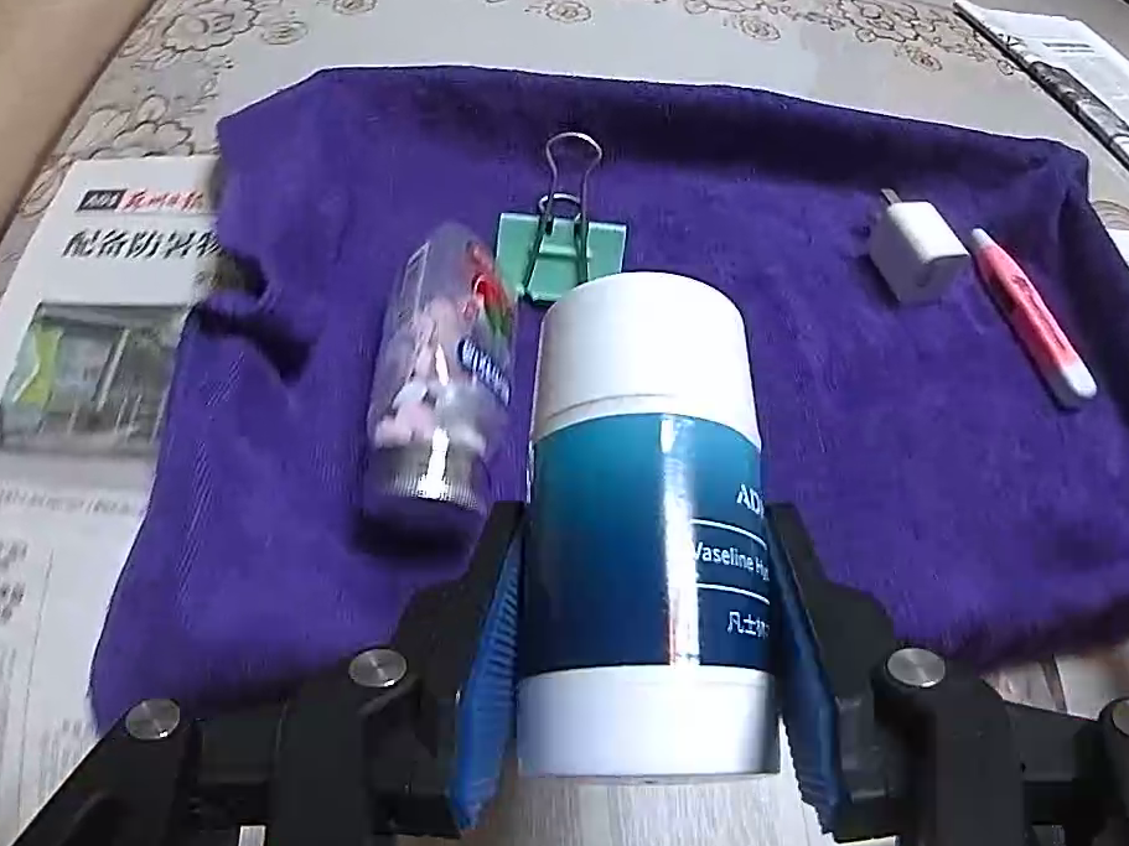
Is the newspaper at (1065, 53) or is the white-and-blue Vaseline jar the farther one from the camera?
[A] the white-and-blue Vaseline jar
[B] the newspaper
Answer: B
The pink pen and the purple towel: which one is nearer to the camera?
[A] the purple towel
[B] the pink pen
Answer: A
In this image, is the white-and-blue Vaseline jar narrower than 8 centimeters?
[A] No
[B] Yes
Answer: B
